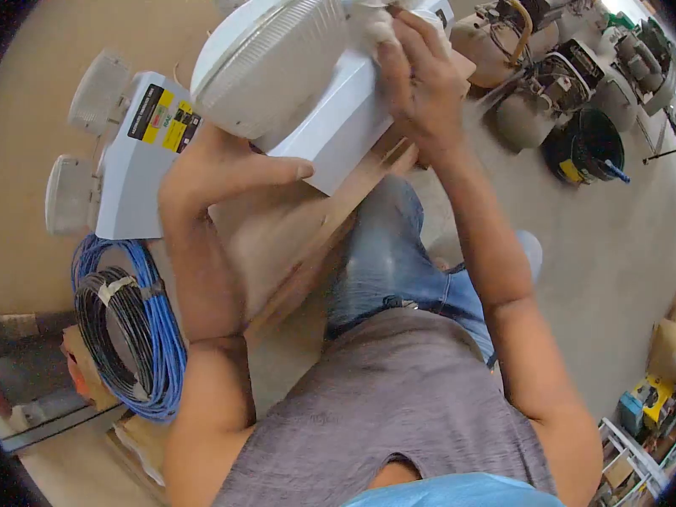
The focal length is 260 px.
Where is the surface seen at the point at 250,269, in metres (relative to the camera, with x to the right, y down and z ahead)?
(-0.133, 0.024, 0.381)

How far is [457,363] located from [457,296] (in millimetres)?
209

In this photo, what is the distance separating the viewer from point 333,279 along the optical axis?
496 mm

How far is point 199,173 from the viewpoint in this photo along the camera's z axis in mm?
186

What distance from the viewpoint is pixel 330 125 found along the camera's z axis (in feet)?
0.696

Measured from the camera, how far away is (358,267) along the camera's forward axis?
498 millimetres

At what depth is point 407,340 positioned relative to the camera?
338 mm

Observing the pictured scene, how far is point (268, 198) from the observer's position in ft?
1.215

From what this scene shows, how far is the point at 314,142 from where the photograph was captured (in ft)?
0.701

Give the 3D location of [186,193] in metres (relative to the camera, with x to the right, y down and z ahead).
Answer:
(-0.129, -0.051, 0.189)

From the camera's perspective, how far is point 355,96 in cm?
20.5

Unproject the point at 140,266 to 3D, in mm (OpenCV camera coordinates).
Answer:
(-376, 24, 389)

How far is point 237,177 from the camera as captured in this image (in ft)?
0.635
